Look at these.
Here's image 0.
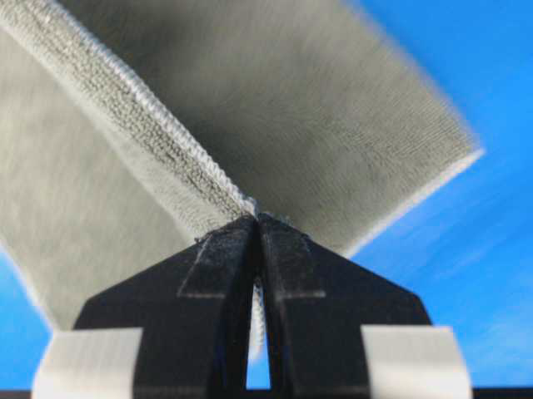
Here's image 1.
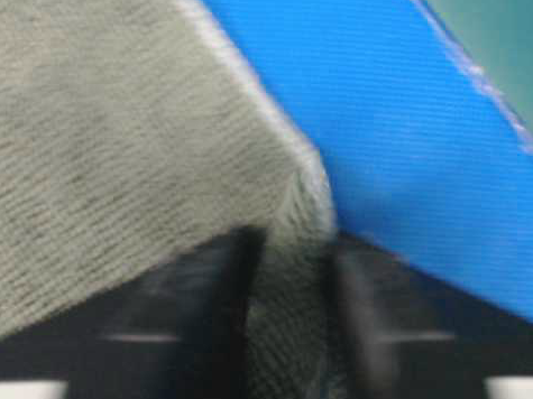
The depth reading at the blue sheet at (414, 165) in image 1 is 6.0 inches.
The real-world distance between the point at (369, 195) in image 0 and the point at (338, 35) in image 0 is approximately 3.1 inches.
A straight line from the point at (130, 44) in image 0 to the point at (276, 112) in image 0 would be 3.1 inches long.
